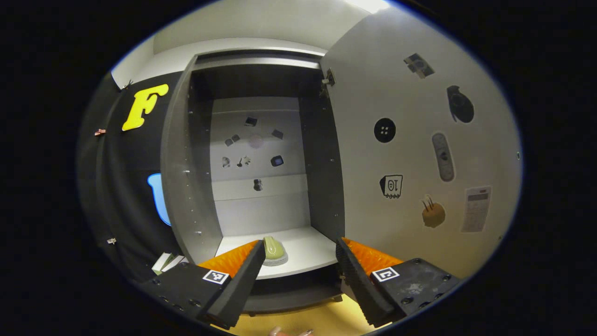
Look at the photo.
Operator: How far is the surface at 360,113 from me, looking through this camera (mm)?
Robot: 241 millimeters.
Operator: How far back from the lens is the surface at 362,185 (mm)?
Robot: 256 millimeters.
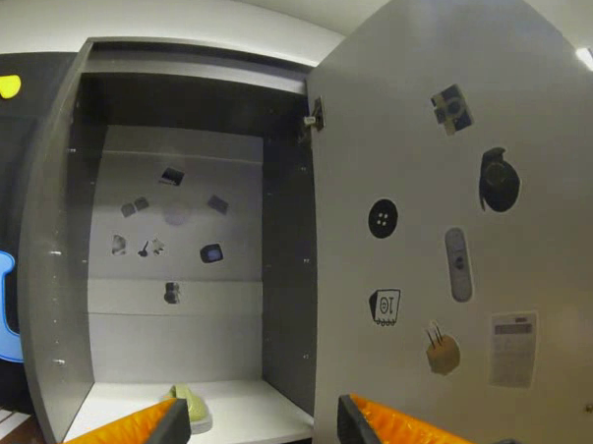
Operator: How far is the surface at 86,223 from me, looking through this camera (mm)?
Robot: 488 millimeters.
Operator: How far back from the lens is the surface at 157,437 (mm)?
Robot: 86 millimeters.
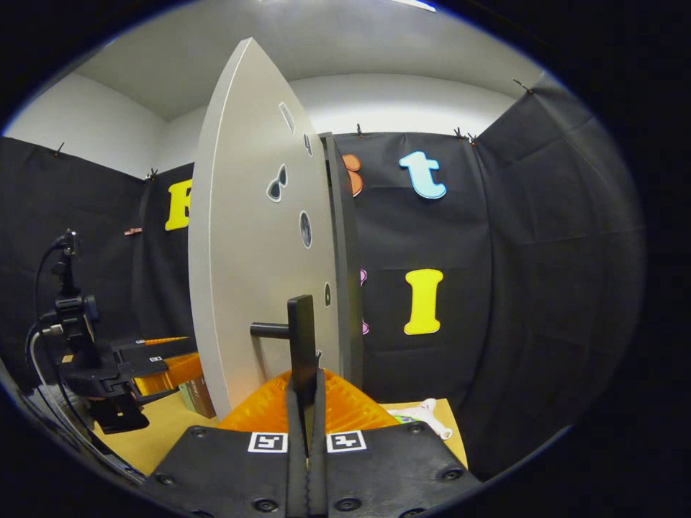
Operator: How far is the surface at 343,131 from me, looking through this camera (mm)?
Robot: 936 millimeters.
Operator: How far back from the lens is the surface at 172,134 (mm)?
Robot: 999 millimeters.
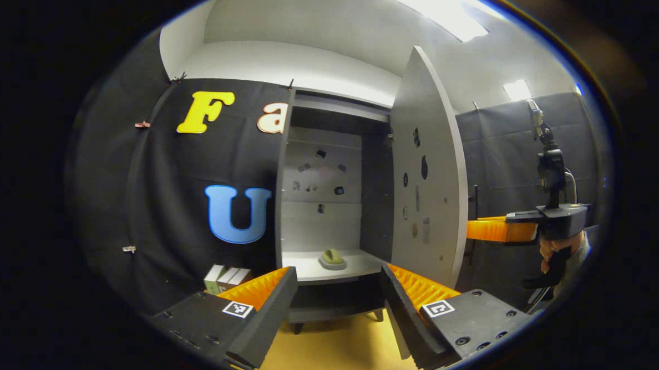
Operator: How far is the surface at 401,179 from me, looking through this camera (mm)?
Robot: 490 millimeters.
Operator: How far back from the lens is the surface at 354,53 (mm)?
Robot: 1303 millimeters.
